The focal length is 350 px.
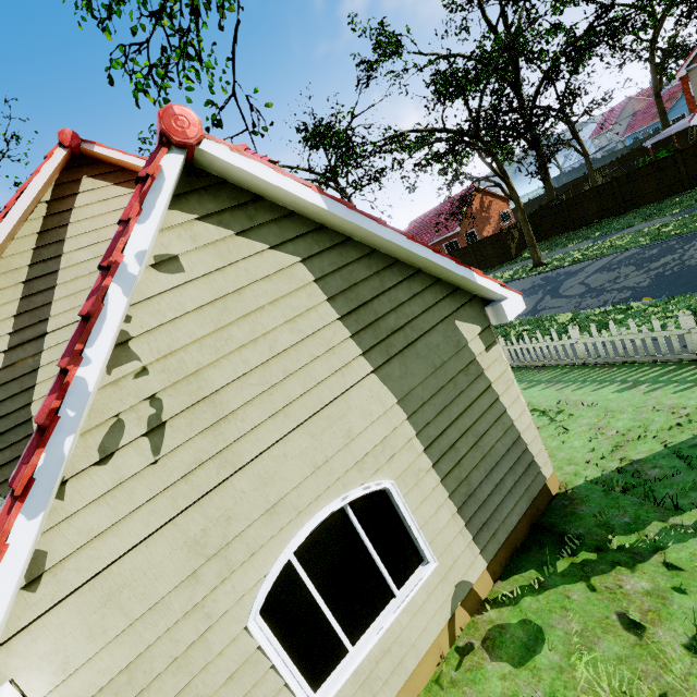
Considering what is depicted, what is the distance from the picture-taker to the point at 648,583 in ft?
13.3

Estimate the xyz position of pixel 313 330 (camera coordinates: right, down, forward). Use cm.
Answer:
(-39, -20, 381)

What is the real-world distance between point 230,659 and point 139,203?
402 centimetres

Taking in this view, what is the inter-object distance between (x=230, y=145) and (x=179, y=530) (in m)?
3.48

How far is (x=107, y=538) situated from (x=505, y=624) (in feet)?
15.2

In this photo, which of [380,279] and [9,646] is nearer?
[9,646]

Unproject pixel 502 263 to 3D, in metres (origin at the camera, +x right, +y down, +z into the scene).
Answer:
(11.96, -6.63, 27.05)

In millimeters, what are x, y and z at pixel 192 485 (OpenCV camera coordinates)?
(-1392, 1217, 3104)

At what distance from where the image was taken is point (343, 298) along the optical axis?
4.04 meters

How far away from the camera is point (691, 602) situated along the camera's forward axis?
3.72m

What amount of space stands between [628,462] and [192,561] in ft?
21.3

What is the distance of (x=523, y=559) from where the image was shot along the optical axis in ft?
16.5

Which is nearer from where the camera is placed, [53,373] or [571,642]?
[571,642]

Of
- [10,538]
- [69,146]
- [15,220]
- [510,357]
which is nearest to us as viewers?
[10,538]

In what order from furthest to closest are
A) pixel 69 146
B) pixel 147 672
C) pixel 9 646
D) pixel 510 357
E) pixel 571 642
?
1. pixel 510 357
2. pixel 69 146
3. pixel 571 642
4. pixel 147 672
5. pixel 9 646

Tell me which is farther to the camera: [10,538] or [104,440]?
[104,440]

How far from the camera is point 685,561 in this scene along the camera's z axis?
408 centimetres

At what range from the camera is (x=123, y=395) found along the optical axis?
2.90 meters

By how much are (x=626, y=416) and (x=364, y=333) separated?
5858mm

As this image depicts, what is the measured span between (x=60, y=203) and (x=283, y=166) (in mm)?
50562

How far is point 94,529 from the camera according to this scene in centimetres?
273

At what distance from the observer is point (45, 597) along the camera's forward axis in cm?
256

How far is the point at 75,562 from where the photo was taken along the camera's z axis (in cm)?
266
